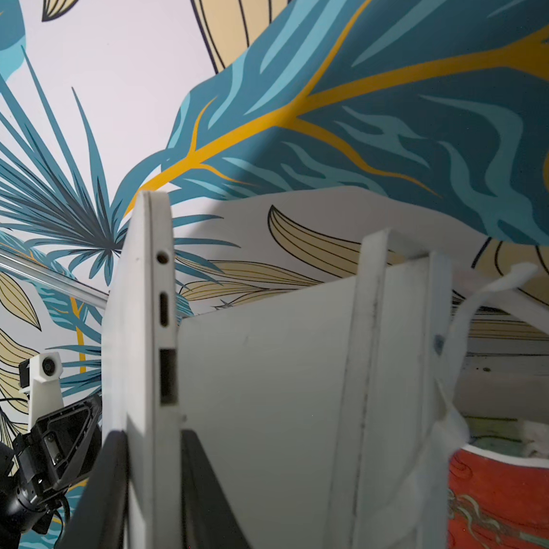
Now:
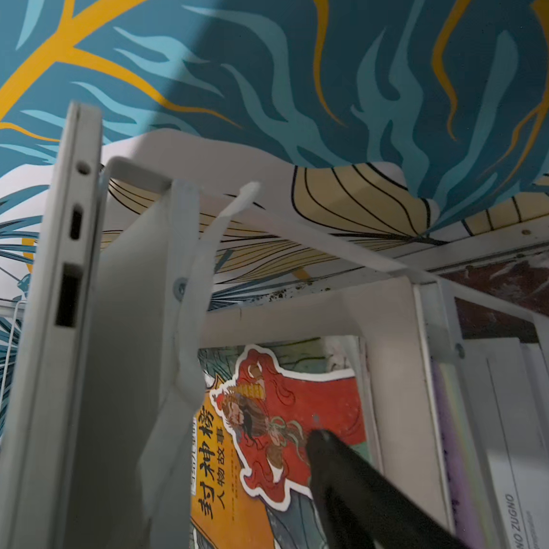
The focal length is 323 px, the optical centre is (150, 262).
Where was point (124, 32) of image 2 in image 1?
[349, 110]
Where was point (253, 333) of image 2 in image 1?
hidden
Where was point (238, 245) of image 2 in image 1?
hidden
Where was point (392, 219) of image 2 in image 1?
out of view
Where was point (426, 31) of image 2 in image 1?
out of view
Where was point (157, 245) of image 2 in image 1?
[404, 306]
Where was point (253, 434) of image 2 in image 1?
hidden
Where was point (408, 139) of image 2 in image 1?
out of view
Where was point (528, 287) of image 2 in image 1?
out of view
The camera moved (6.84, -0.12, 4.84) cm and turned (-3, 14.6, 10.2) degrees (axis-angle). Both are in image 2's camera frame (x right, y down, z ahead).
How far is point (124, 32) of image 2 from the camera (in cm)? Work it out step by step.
In image 1: (349, 110)
Lens distortion: small, but non-square pixels can throw off triangulation
Estimated depth ≈ 17.7 cm
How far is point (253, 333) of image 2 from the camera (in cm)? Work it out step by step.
In image 1: hidden, so can't triangulate
Estimated depth ≈ 23.9 cm
